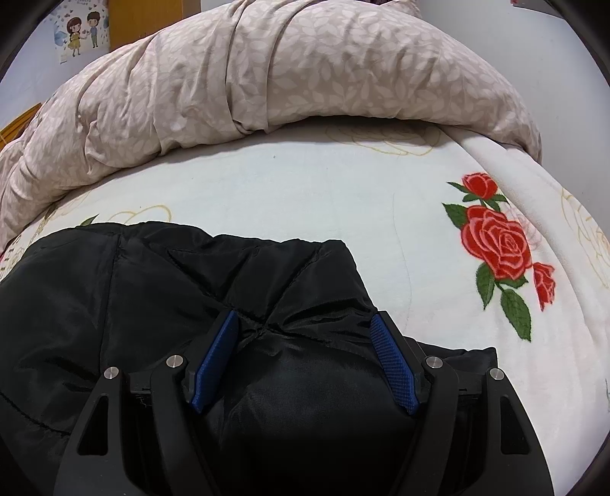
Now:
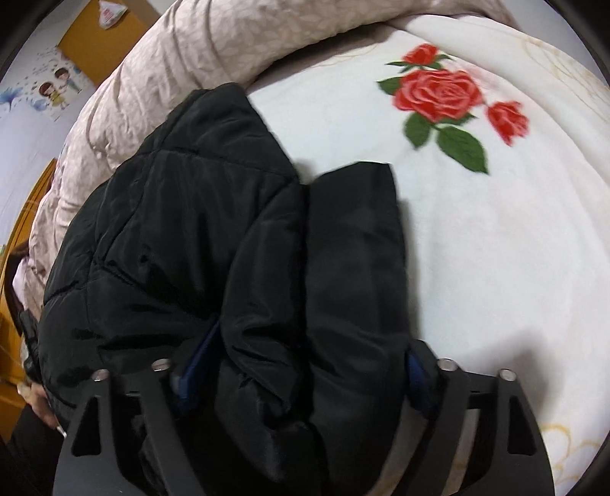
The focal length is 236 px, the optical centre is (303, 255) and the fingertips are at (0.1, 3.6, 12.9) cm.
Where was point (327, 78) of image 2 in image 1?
[385, 171]
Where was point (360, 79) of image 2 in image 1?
[424, 192]
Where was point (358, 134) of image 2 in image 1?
[435, 273]
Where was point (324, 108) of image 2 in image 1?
[391, 218]
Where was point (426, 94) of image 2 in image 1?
[491, 241]
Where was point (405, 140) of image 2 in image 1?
[477, 297]
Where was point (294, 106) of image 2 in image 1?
[351, 196]
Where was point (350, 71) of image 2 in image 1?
[410, 174]
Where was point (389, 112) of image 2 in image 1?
[460, 252]
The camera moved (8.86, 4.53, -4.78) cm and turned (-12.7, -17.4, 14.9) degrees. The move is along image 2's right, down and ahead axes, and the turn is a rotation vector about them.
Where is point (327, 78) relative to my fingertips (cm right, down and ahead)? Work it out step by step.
Match in image 1: (385, 171)
Lens distortion: large, but it mostly cancels out here
With the camera's turn undone = (385, 171) rotated by (12.7, 17.4, -14.9) degrees = (454, 48)
Disparity in x = 454 - 327 = 127 px
Pixels from centre = 454 - 303 = 151 px
Depth = (focal length × move right - pixels from centre × move ahead) / disparity = (236 × 8.86 - 151 × (-4.78)) / 127 = (2090.96 - (-721.78)) / 127 = 2812.74 / 127 = 22.1 cm
Right of the camera ≈ 2.9 cm
Down from the camera ≈ -21.2 cm
Offset = (right, down, depth) - fingertips = (2.9, -21.2, 22.1) - (0.1, 3.6, 12.9) = (2.8, -24.8, 9.2) cm
Between the fingers? no
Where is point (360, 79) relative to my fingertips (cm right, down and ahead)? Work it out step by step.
Match in image 1: (424, 192)
Lens distortion: large, but it mostly cancels out here
With the camera's turn undone = (424, 192) rotated by (12.7, 17.4, -14.9) degrees = (520, 53)
Disparity in x = 520 - 360 = 160 px
Pixels from centre = 520 - 303 = 217 px
Depth = (focal length × move right - pixels from centre × move ahead) / disparity = (236 × 8.86 - 217 × (-4.78)) / 160 = (2090.96 - (-1037.26)) / 160 = 3128.22 / 160 = 19.6 cm
Right of the camera ≈ 6.2 cm
Down from the camera ≈ -18.9 cm
Offset = (right, down, depth) - fingertips = (6.2, -18.9, 19.6) - (0.1, 3.6, 12.9) = (6.1, -22.5, 6.7) cm
Between the fingers? no
